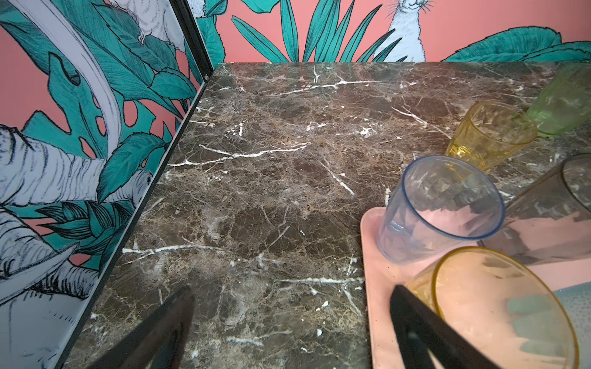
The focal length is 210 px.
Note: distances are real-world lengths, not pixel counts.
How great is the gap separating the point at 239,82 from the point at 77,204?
1.333ft

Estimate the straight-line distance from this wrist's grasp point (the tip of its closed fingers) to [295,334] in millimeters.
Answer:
215

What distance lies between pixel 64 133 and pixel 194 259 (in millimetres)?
251

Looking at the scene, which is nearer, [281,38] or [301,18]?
[301,18]

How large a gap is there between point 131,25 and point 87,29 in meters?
0.096

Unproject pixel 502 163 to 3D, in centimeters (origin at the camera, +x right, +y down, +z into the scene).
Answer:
(37.6, -2.5, 36.7)

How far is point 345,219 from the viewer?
1.096ft

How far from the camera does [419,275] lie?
189mm

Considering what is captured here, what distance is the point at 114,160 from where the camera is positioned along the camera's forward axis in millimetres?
375

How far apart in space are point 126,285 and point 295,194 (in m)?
0.286

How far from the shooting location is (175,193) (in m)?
0.384

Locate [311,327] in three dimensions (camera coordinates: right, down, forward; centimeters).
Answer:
(2.9, 17.7, 26.4)

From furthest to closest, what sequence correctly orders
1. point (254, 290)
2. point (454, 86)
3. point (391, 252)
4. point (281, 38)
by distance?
1. point (281, 38)
2. point (454, 86)
3. point (254, 290)
4. point (391, 252)

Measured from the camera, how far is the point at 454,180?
0.706 ft

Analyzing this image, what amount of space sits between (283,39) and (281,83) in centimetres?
11.5

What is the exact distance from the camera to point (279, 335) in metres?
0.263

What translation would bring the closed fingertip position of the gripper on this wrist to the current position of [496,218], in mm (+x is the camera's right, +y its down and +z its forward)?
(177, -19, 82)

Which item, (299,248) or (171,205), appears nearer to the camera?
(299,248)

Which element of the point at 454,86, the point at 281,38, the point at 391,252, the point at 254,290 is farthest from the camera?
the point at 281,38

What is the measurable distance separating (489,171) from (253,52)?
23.31 inches

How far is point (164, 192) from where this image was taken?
1.274ft

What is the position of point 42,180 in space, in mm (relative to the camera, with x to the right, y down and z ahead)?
(-329, 3, 277)

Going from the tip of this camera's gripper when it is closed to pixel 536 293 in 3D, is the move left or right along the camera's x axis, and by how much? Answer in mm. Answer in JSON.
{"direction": "right", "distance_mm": 178}

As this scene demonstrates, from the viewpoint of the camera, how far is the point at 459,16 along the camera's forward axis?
0.470 m

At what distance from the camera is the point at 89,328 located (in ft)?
0.928

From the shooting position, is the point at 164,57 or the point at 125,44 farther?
the point at 164,57

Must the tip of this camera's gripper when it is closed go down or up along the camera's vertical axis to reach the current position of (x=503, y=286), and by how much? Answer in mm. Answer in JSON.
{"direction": "down", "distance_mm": 31}
